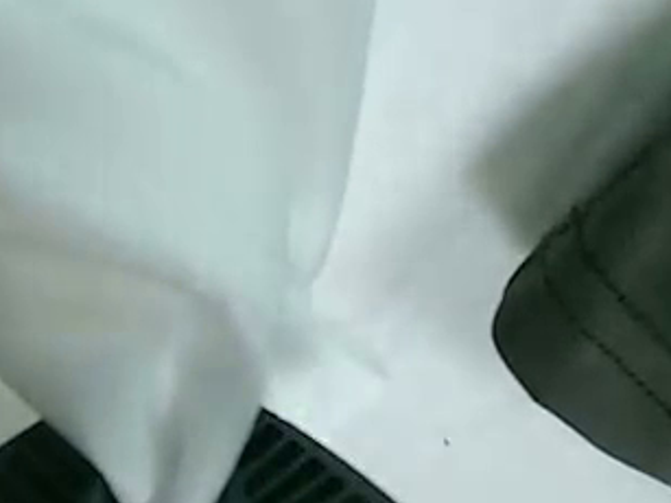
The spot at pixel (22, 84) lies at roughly 5 inches from the camera.
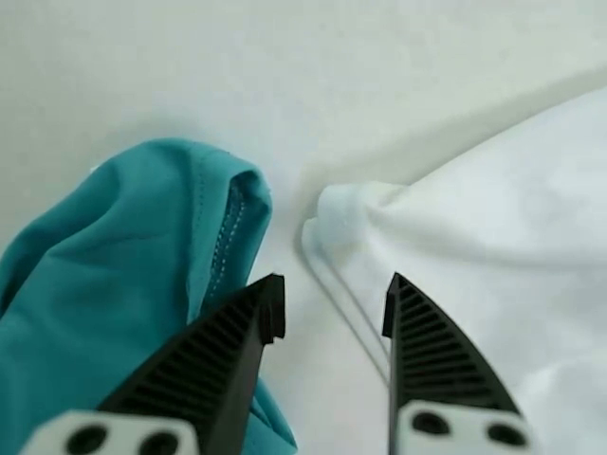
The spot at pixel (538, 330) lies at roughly 7 inches from the camera.
